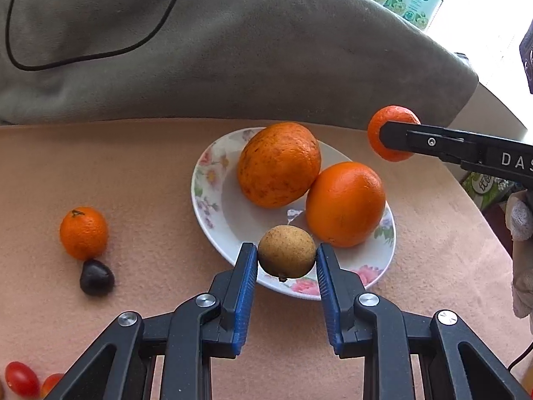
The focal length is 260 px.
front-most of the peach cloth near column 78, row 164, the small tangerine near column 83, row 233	The small tangerine.
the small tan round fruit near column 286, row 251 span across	27 mm.
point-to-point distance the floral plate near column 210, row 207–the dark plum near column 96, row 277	96 mm.
